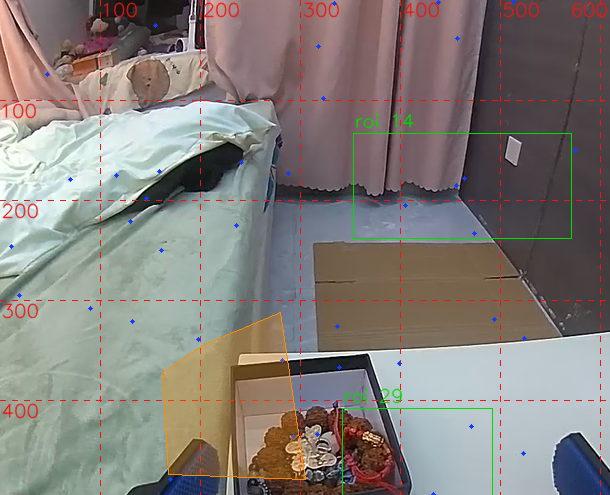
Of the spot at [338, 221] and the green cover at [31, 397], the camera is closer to the green cover at [31, 397].
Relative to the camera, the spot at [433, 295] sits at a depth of 122.9 cm.
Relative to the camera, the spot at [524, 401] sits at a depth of 32.5 cm.
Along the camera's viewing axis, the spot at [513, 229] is 135.8 cm out.
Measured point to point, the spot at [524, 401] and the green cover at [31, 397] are 48.7 cm apart.
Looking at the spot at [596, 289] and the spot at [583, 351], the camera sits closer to the spot at [583, 351].
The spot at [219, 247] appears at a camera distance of 60.2 cm.
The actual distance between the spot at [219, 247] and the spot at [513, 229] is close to 114.0 cm.
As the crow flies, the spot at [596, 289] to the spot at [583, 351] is 67.9 cm.
